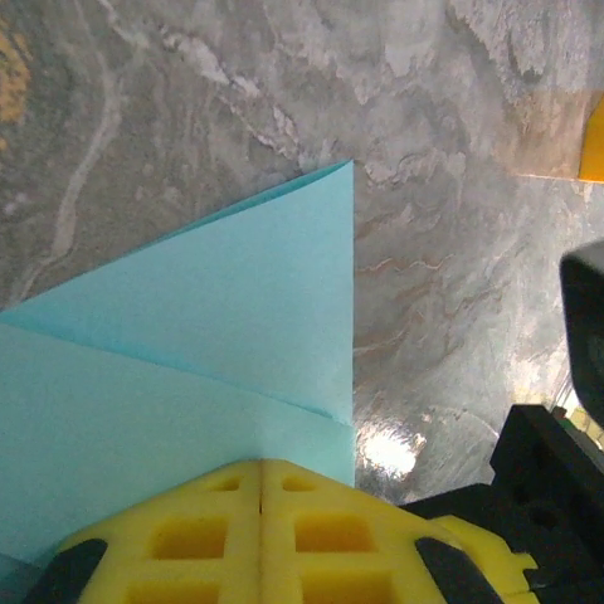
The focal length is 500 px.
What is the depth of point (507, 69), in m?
0.14
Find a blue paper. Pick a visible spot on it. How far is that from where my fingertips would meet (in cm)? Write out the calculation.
Where the fingertips would meet: pixel (257, 488), depth ≈ 9.3 cm
Blue paper: pixel (1, 437), depth ≈ 5.4 cm
Ahead = object depth - fingertip depth = 5.4 - 9.3 = -3.9 cm
Right of the fingertips ≈ -2.9 cm
Down from the fingertips ≈ -2.0 cm
Distance = sqrt(ahead^2 + right^2 + down^2) = sqrt((-3.9)^2 + (-2.9)^2 + (-2.0)^2) = 5.3 cm
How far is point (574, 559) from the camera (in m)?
0.10
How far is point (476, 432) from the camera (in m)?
0.23
